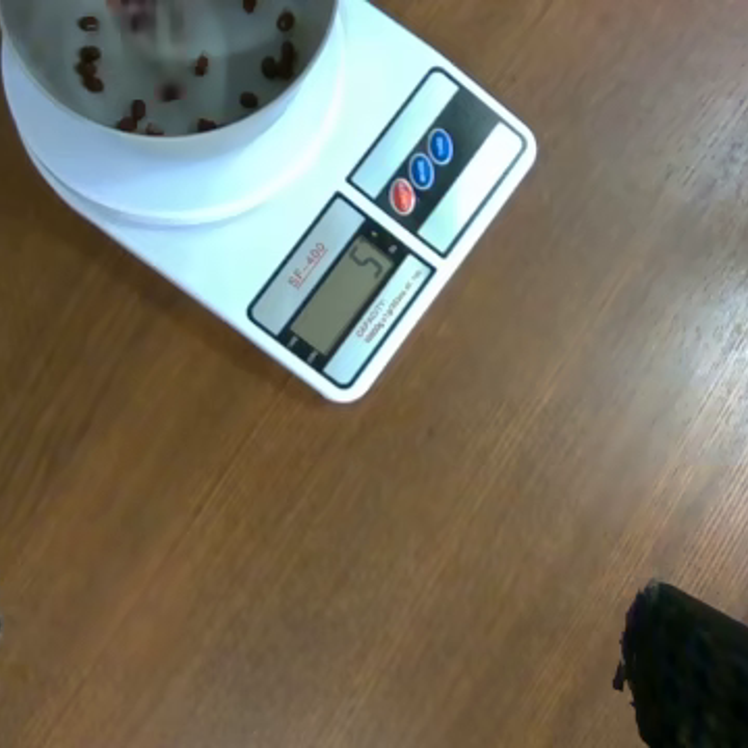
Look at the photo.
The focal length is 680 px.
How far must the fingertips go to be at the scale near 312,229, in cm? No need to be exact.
Distance is 22 cm.

